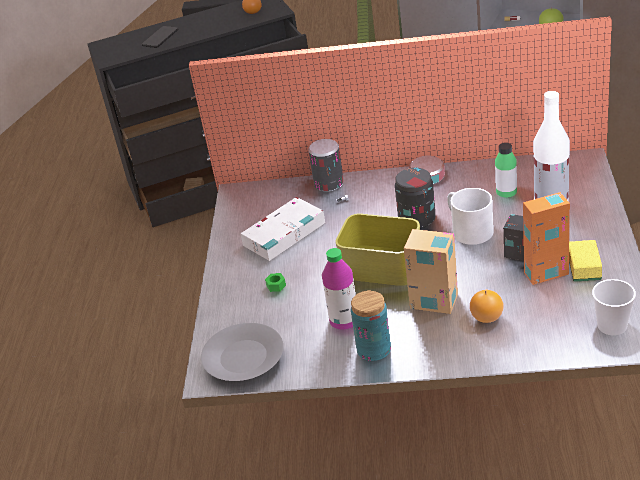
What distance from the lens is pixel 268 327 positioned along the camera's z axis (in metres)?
2.19

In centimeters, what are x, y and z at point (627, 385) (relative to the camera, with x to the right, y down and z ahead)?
(85.5, 40.5, 295.0)

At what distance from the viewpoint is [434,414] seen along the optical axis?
2.96 m

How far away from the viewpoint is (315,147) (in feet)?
8.36

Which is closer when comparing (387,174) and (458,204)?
(458,204)

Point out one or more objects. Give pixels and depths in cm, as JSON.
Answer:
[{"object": "cup", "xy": [613, 305], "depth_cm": 201.2}, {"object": "bottle", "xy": [338, 290], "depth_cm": 212.1}]

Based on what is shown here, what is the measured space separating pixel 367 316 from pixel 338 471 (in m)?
0.94

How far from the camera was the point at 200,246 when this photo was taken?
3.72 metres

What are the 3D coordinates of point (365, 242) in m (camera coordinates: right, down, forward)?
(0.102, 0.006, 2.388)

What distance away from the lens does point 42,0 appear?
15.287 ft

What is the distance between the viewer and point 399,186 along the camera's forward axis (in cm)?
236.8

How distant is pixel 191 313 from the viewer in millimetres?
3441

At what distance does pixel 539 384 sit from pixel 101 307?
4.787 feet

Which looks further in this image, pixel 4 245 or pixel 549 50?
pixel 4 245

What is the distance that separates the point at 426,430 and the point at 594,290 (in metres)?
0.99

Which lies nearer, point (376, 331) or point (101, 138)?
point (376, 331)

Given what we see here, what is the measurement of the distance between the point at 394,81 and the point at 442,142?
20.9 cm

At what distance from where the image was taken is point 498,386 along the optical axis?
9.876 ft
